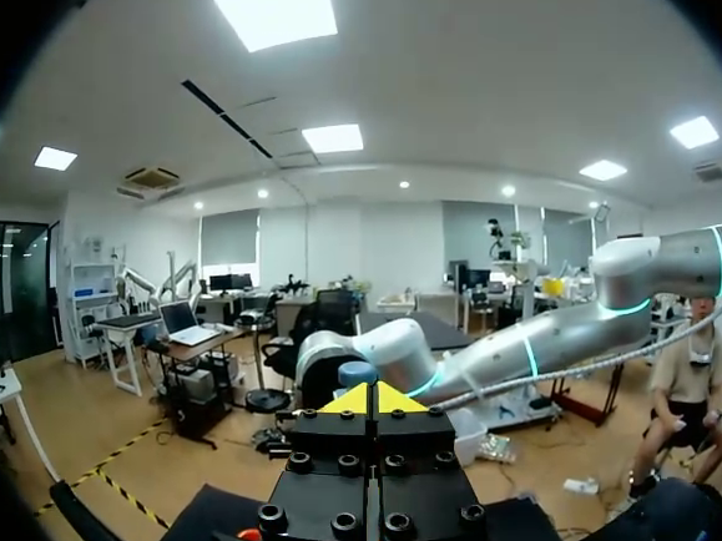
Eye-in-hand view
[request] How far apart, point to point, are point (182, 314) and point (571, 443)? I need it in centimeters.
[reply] It's about 305.9 cm.
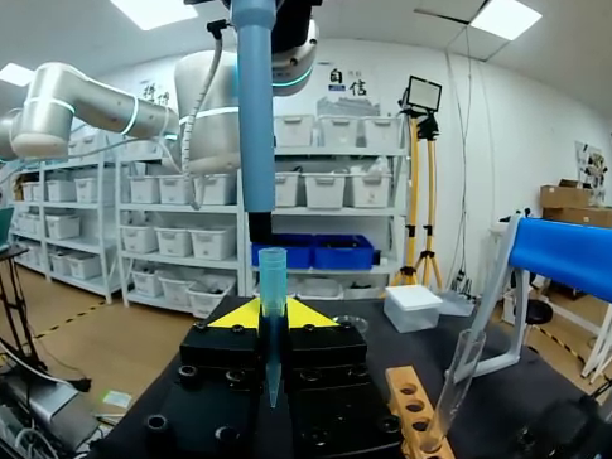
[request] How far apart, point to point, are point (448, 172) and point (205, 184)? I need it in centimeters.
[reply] It's about 220.7 cm.
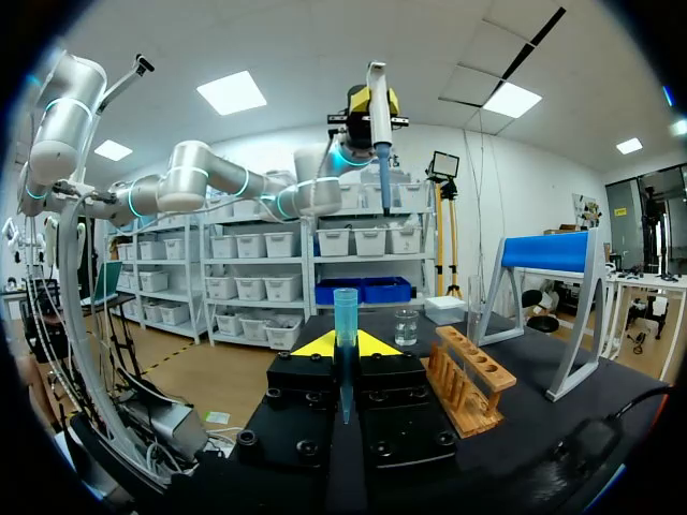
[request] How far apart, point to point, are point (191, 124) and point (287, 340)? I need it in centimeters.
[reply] It's about 284.3 cm.
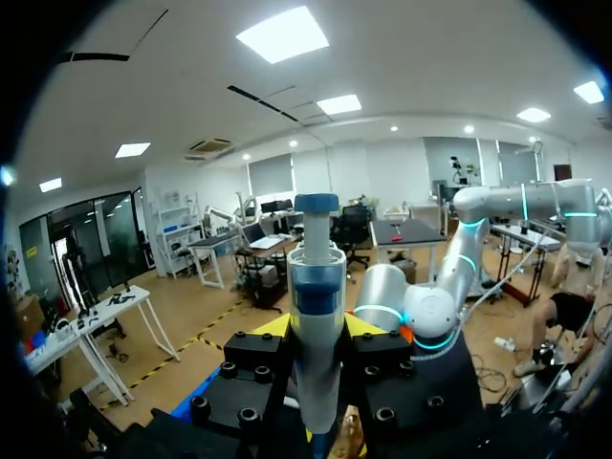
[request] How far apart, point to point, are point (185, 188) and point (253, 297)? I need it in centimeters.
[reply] It's about 352.2 cm.
